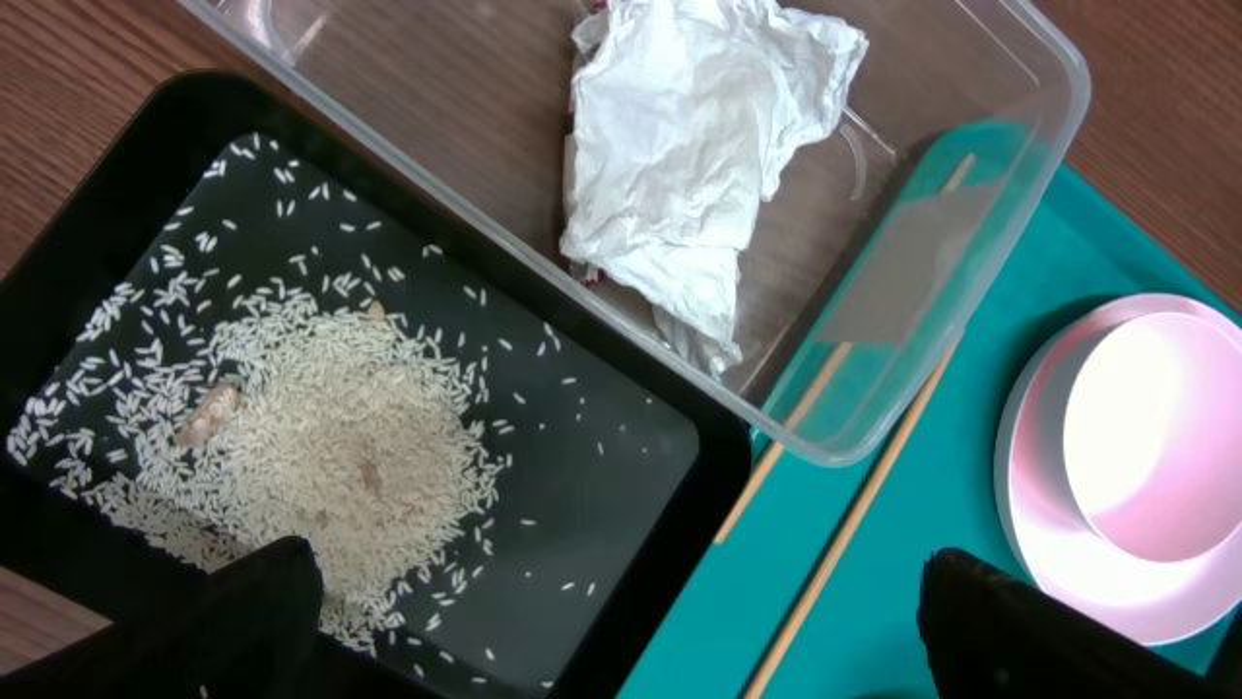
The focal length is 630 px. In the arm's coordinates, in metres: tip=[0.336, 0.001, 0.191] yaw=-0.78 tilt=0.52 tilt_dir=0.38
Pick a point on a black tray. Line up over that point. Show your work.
Black tray: pixel (641, 505)
Spot straight below the gripper: (529, 431)
Gap right in the image ≈ 0.052 m
Gap up in the image ≈ -0.036 m
Image right, in the arm's axes = (cos(yaw), sin(yaw)) = (cos(-0.78), sin(-0.78)) = (0.711, -0.703)
Image up, in the arm's axes = (-sin(yaw), cos(yaw)) = (0.703, 0.711)
Move = gap right · image right + gap up · image up = 0.052 · (0.711, -0.703) + (-0.036) · (0.703, 0.711) = (0.012, -0.062) m
New position = tip + move = (0.336, 0.001) + (0.012, -0.062) = (0.348, -0.061) m
Distance to move = √(0.012² + (-0.062)²) = 0.063 m
Lined up before moving (within 0.02 m)? 0.063 ≥ 0.02, so no
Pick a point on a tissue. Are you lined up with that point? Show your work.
Tissue: pixel (709, 88)
Spot straight below the gripper: (529, 431)
Gap right in the image ≈ 0.067 m
Gap up in the image ≈ 0.144 m
Image right, in the arm's axes = (cos(yaw), sin(yaw)) = (cos(-0.78), sin(-0.78)) = (0.711, -0.703)
Image up, in the arm's axes = (-sin(yaw), cos(yaw)) = (0.703, 0.711)
Move = gap right · image right + gap up · image up = 0.067 · (0.711, -0.703) + 0.144 · (0.703, 0.711) = (0.149, 0.055) m
New position = tip + move = (0.336, 0.001) + (0.149, 0.055) = (0.485, 0.056) m
Distance to move = √(0.149² + 0.055²) = 0.159 m
Lined up (within 0.02 m)? 0.159 ≥ 0.02, so no
